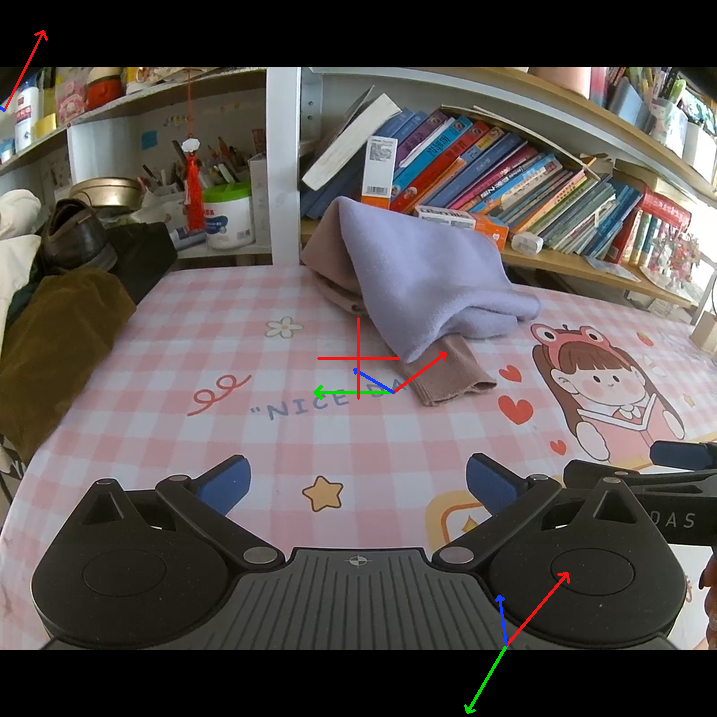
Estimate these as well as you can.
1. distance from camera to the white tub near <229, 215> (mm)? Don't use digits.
four hundred forty-five millimetres
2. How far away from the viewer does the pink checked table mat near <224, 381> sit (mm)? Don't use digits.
two hundred seventy millimetres
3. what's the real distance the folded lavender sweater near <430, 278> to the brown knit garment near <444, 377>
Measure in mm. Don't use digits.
one hundred one millimetres
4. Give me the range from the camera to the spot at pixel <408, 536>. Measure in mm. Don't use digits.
one hundred eighty-three millimetres
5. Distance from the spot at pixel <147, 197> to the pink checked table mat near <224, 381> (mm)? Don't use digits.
four hundred fifty-eight millimetres
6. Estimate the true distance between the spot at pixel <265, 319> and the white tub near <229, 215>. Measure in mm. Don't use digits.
two hundred thirty-five millimetres
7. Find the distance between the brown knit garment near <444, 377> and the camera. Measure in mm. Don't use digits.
two hundred eighty millimetres
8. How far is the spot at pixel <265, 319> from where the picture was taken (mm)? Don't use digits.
three hundred forty-three millimetres
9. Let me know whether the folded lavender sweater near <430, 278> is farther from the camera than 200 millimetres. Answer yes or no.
yes
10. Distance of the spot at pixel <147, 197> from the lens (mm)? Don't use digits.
four hundred fifty millimetres
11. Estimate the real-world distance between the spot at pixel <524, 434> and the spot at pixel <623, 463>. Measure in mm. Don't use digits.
one hundred seven millimetres
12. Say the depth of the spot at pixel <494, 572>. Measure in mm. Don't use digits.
fifty-two millimetres
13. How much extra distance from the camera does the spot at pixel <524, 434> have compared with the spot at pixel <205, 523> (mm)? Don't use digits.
one hundred seventy-eight millimetres
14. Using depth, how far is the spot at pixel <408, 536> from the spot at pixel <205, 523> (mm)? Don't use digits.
one hundred forty-five millimetres
